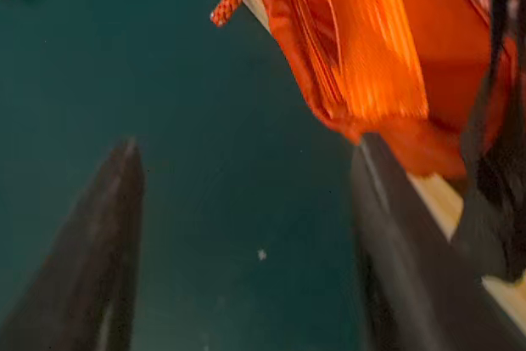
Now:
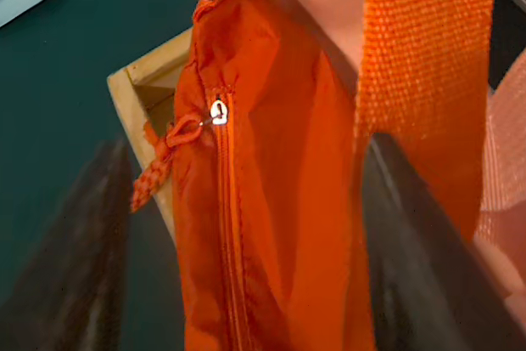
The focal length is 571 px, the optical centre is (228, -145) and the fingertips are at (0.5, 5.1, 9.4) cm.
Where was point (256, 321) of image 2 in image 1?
[313, 12]
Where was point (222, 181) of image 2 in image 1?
out of view
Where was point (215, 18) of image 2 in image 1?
out of view
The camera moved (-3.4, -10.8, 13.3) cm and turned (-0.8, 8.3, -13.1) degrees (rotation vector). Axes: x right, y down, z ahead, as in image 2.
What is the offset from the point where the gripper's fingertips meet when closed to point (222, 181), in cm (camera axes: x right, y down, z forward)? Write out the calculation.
Match in image 1: out of view, so can't triangulate
Estimated depth ≈ 31.7 cm
Right of the camera ≈ -0.4 cm
Down from the camera ≈ 16.9 cm
Offset = (right, down, depth) − fingertips = (-0.4, 16.9, 31.7) − (0.5, 5.1, 9.4) = (-0.9, 11.8, 22.3) cm
Between the fingers? no
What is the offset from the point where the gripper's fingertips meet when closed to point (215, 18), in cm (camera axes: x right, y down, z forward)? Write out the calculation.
Match in image 1: out of view, so can't triangulate
Estimated depth ≈ 32.7 cm
Right of the camera ≈ -0.7 cm
Down from the camera ≈ 8.7 cm
Offset = (right, down, depth) − fingertips = (-0.7, 8.7, 32.7) − (0.5, 5.1, 9.4) = (-1.2, 3.6, 23.3) cm
Between the fingers? no
